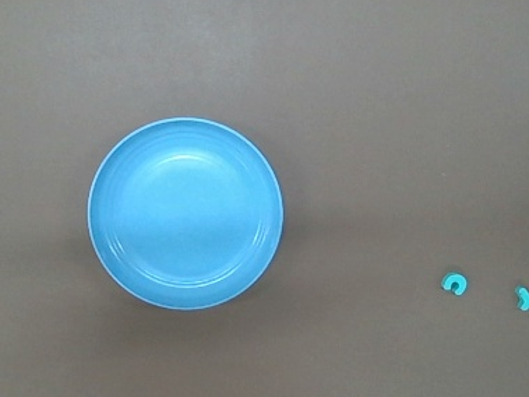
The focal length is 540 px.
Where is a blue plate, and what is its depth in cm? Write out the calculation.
Pixel: (183, 211)
Edge pixels: (88, 213), (282, 213)
Size in pixels = 282 − 88 = 194 px
Real size ≈ 19.7 cm
Depth = focal length × real size ÷ size in pixels = 540 × 19.7 ÷ 194 = 54.8 cm
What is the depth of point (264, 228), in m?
0.563
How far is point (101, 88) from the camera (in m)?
0.547
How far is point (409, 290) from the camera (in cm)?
59.3
